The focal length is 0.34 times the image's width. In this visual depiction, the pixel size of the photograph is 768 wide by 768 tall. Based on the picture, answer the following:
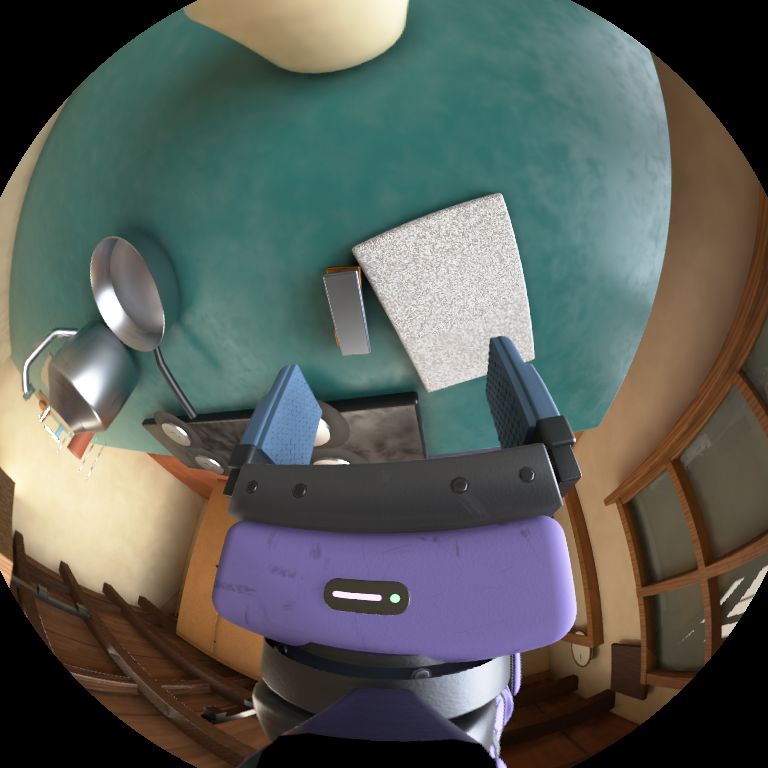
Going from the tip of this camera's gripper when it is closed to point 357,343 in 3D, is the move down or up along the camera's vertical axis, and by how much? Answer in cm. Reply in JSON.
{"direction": "up", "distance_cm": 6.0}

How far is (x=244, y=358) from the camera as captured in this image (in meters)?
0.47

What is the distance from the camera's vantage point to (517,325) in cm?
37.6

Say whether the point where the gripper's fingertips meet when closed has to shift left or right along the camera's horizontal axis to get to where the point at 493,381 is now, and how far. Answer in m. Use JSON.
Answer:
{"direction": "right", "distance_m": 0.045}

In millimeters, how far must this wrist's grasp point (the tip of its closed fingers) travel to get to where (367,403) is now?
372

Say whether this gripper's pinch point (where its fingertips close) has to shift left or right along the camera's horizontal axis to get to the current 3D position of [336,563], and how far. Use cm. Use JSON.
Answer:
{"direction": "left", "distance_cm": 1.7}

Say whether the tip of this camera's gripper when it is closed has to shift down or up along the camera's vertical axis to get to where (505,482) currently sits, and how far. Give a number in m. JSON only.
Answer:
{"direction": "down", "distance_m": 0.027}

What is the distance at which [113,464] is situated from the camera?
8.135 feet

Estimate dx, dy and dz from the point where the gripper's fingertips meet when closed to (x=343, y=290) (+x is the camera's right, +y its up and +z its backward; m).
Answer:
(-0.061, 0.125, -0.201)

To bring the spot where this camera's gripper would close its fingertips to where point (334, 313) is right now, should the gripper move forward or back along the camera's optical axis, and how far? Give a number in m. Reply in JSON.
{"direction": "forward", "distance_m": 0.226}

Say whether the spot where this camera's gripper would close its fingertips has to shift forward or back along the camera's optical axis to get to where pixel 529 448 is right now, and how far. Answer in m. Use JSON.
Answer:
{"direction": "back", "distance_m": 0.071}

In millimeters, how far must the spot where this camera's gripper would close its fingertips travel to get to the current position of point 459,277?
268

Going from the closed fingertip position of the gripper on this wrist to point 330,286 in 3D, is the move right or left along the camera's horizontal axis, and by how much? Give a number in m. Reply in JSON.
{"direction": "left", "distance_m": 0.079}

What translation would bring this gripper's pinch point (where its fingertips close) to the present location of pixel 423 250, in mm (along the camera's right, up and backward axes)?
(47, 175, -178)

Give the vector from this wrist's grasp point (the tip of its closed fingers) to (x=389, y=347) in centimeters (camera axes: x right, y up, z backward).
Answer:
(0.4, 6.0, -30.6)

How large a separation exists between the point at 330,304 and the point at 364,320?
55 mm

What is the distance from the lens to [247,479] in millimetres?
71

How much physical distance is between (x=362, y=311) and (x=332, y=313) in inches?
1.74

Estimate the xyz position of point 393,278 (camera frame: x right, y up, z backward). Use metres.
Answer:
(0.013, 0.148, -0.340)

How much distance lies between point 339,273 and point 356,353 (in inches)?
5.27
